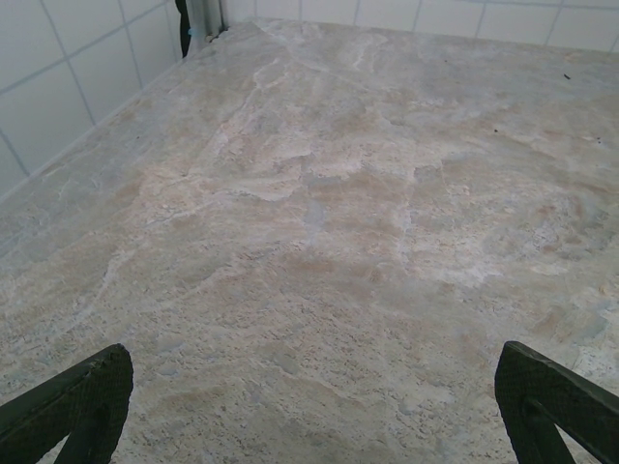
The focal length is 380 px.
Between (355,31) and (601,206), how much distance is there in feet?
1.10

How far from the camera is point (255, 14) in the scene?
49.2 centimetres

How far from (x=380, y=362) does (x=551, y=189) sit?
6.56 inches

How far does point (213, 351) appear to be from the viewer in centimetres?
15.4

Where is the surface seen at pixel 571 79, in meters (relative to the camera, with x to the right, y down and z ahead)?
(0.248, -0.145, 0.354)

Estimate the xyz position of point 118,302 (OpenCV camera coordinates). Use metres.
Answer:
(-0.086, 0.031, 0.170)

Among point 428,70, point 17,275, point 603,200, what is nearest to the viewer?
point 17,275

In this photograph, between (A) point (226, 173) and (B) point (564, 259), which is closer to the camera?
(B) point (564, 259)

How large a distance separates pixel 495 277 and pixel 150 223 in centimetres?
18.1

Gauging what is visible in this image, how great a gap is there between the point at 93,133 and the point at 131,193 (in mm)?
85

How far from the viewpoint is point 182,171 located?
0.792ft

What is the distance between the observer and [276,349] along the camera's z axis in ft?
0.51

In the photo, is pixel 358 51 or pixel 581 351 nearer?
pixel 581 351

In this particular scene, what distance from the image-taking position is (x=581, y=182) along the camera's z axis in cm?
24.0

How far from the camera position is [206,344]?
0.513ft

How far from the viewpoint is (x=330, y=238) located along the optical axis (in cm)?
20.1

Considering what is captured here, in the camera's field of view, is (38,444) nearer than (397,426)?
Yes

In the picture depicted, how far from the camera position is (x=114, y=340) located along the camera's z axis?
0.16 meters

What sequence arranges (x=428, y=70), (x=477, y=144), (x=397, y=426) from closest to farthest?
(x=397, y=426) → (x=477, y=144) → (x=428, y=70)

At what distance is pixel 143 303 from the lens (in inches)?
6.70

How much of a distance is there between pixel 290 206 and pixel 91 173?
131 millimetres

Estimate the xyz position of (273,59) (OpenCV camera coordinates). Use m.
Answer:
(-0.035, -0.175, 0.378)

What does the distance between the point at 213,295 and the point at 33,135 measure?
9.06 inches
